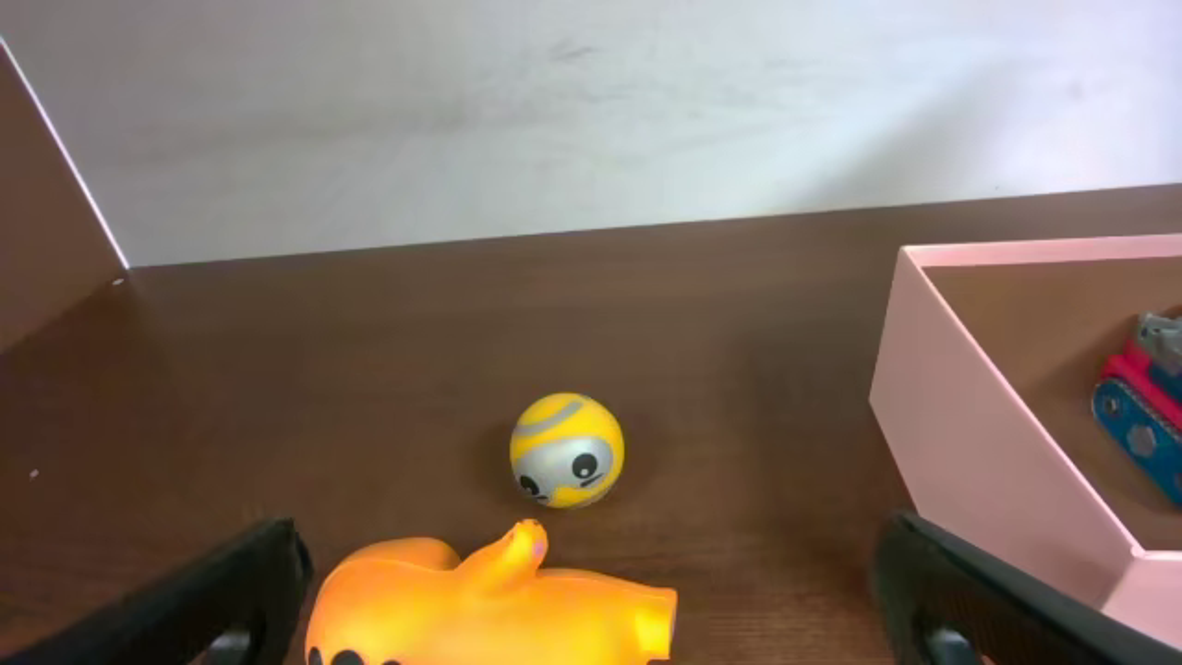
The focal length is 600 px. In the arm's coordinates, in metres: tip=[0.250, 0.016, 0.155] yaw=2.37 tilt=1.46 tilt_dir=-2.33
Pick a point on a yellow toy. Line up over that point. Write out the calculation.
Yellow toy: at (412, 610)
Where the gripper would land: below the image
Offset right in the image: about -0.073 m
Offset up in the image: about 0.064 m
Image right, in the arm's axes = (cos(yaw), sin(yaw)) = (cos(2.37), sin(2.37)) = (-0.717, 0.697)
Image up, in the arm's axes = (-sin(yaw), cos(yaw)) = (-0.697, -0.717)
Move = offset right * image right + offset up * image up = -0.073 * (-0.717, 0.697) + 0.064 * (-0.697, -0.717) = (0.008, -0.097) m
Goal = tip + move = (0.250, 0.016) + (0.008, -0.097) = (0.258, -0.081) m
Distance to move = sqrt(0.008^2 + (-0.097)^2) = 0.097 m
Lined up to begin with (within 0.02 m)? 0.097 >= 0.02, so no
